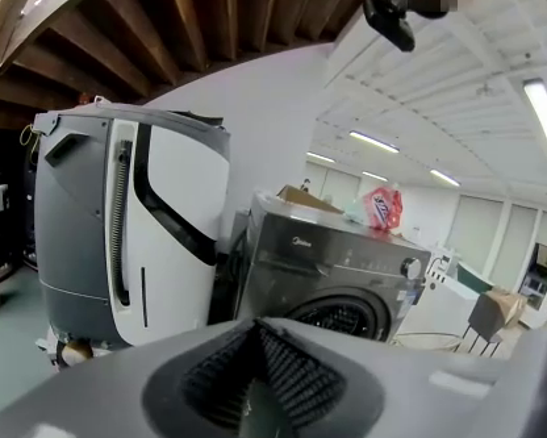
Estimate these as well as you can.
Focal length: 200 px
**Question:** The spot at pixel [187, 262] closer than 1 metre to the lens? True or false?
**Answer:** True

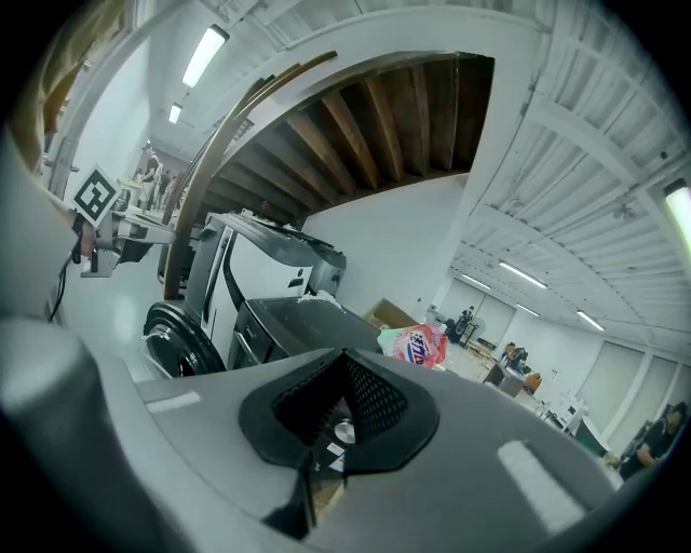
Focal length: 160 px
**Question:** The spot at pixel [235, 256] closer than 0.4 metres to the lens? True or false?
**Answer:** False

